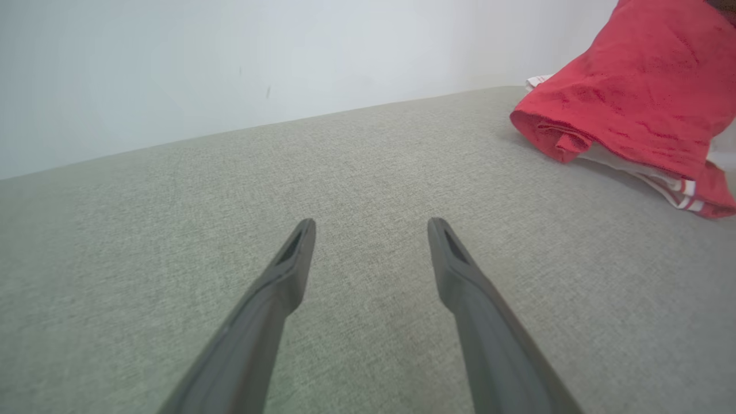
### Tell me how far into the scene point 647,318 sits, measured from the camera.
Roughly 14.3 cm.

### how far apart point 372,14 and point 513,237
48.0 cm

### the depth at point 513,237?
It's roughly 17.6 cm from the lens.

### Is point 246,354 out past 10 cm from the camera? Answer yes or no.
no

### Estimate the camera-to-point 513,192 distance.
The depth is 21.2 cm.

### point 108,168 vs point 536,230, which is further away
Point 108,168, it's more distant.

